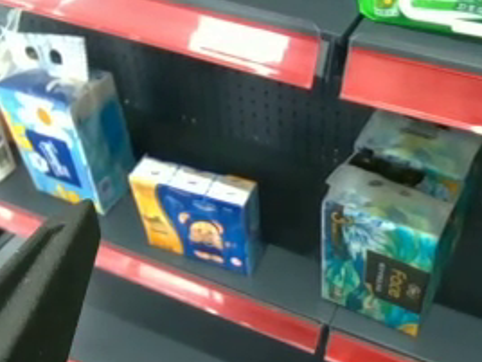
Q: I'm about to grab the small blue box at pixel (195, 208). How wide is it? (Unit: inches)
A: Looks like 6.4 inches.
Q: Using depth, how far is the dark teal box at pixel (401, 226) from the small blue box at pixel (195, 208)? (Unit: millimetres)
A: Roughly 257 millimetres in a straight line.
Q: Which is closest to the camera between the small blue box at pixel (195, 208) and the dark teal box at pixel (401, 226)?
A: The dark teal box, it seems.
